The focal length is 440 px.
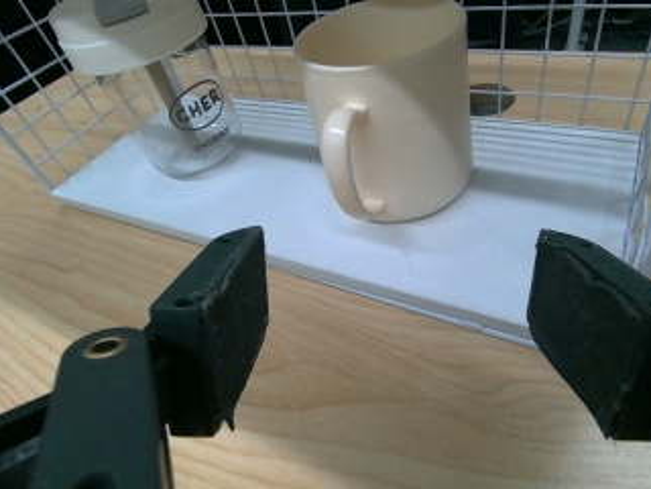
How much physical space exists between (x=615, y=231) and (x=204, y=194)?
0.247m

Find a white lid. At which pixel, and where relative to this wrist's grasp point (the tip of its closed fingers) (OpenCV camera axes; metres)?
[133, 41], offset (-0.122, -0.117, 0.137)

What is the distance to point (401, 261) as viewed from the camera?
22.3cm

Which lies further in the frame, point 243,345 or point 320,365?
point 320,365

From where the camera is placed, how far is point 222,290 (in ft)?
0.256

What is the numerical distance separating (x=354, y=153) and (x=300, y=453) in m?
0.134

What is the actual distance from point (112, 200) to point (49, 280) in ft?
0.220

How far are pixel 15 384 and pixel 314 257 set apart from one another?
0.584 feet

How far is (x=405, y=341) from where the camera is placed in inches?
8.25

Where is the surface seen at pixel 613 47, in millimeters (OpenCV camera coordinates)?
(1047, -716, 1513)

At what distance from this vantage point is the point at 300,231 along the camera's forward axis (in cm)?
25.8

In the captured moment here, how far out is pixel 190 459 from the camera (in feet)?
0.652

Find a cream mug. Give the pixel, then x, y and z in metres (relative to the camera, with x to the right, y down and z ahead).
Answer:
(395, 113), at (0.031, -0.058, 0.192)

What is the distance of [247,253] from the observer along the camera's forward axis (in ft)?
0.298

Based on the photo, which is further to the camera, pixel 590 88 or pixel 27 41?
pixel 27 41

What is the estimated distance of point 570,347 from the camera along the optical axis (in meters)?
0.083

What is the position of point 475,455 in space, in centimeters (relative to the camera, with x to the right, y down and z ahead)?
(5.8, 8.2, 16.7)

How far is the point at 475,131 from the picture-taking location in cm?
28.1

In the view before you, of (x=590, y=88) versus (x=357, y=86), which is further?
(x=590, y=88)
